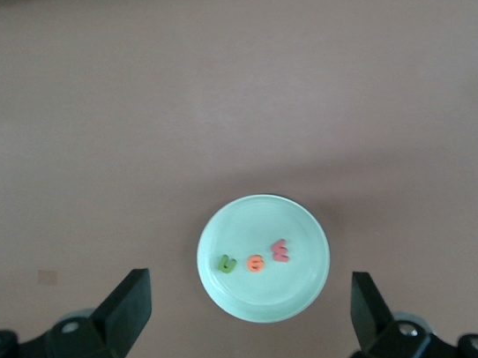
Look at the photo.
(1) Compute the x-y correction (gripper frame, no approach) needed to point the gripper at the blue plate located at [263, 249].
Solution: left by 0.7cm, down by 13.2cm
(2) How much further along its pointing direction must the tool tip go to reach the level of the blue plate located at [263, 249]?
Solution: ~35.9cm
